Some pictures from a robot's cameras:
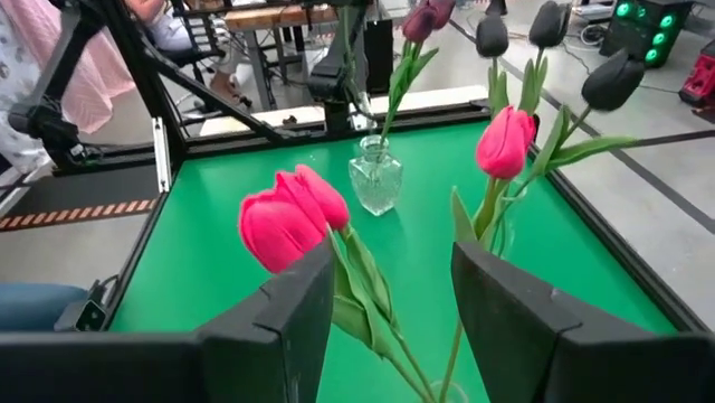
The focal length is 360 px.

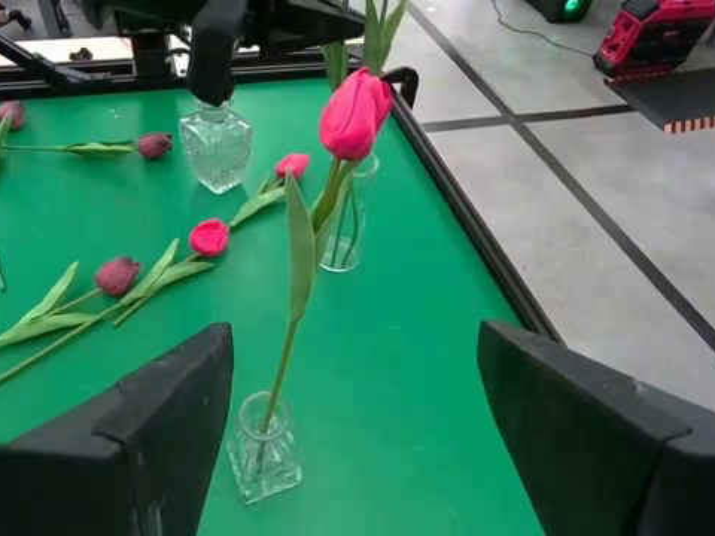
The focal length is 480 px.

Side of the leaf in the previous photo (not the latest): right.
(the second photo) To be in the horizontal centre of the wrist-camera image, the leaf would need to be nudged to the right.
